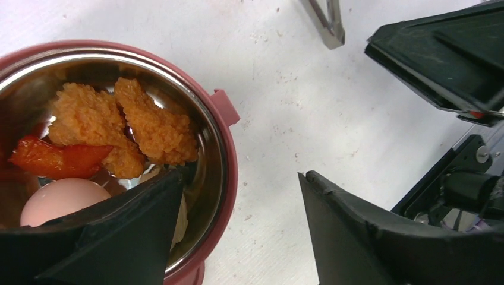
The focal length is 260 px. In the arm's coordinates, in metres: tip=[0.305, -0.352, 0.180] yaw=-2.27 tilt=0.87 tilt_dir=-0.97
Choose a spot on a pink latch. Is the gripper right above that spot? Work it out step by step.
Pink latch: pixel (219, 98)
Spot straight below the gripper: (241, 174)
Offset right in the picture ≈ -0.012 m
Offset up in the picture ≈ 0.044 m
Picture right, in the arm's axes = (cos(yaw), sin(yaw)) = (cos(-2.27), sin(-2.27)) = (-0.644, -0.765)
Picture up, in the arm's axes = (-sin(yaw), cos(yaw)) = (0.765, -0.644)
Move = offset right × picture right + offset up × picture up = -0.012 × (-0.644, -0.765) + 0.044 × (0.765, -0.644) = (0.041, -0.019) m
Goal = tip + move = (0.305, -0.352) + (0.041, -0.019) = (0.346, -0.371) m
Distance to move = √(0.041² + (-0.019)²) = 0.045 m
Lined up (within 0.02 m)? 0.045 ≥ 0.02, so no
